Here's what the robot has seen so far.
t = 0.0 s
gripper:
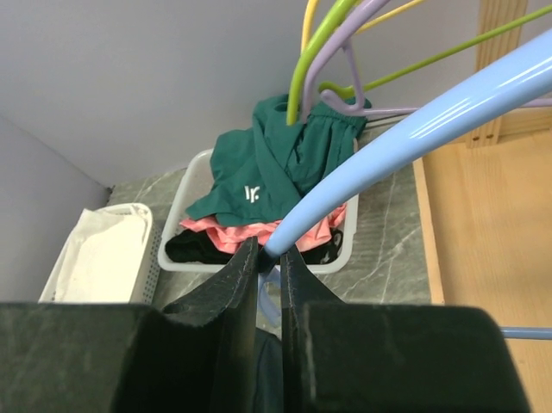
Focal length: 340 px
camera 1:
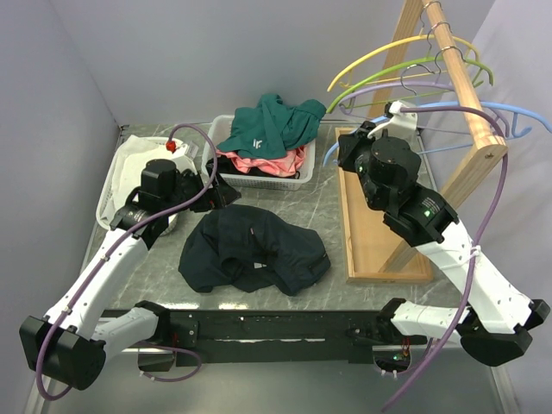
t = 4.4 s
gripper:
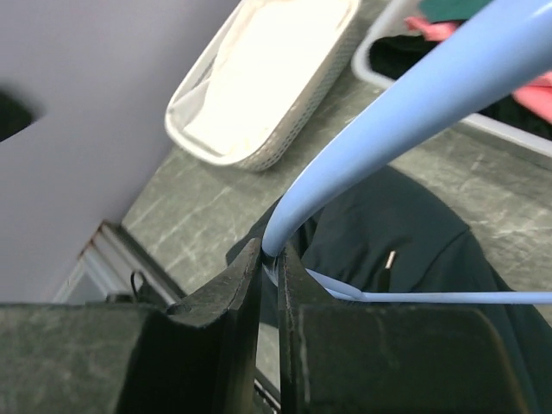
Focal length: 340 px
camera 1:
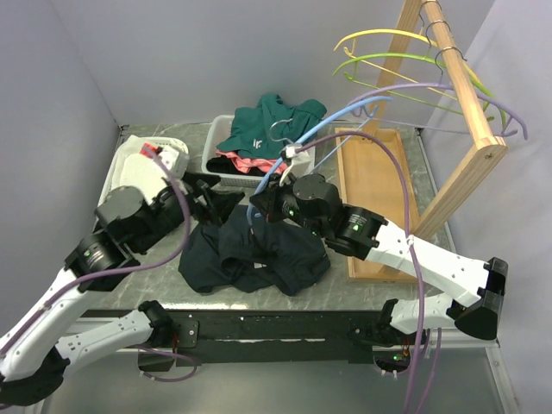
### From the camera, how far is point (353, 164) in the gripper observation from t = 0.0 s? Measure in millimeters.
88 mm

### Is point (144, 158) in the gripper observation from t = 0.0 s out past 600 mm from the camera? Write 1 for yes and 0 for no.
1

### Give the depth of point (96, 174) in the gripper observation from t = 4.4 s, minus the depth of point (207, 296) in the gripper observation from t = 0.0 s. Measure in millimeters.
554 mm

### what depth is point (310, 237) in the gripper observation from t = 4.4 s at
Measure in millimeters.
453 mm

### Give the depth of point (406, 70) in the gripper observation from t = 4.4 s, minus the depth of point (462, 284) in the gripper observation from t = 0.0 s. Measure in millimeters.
-88 mm

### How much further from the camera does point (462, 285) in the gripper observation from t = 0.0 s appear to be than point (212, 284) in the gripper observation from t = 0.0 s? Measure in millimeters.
397 mm

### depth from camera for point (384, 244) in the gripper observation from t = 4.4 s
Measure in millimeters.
375 mm

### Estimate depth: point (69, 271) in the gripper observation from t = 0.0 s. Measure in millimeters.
727 mm

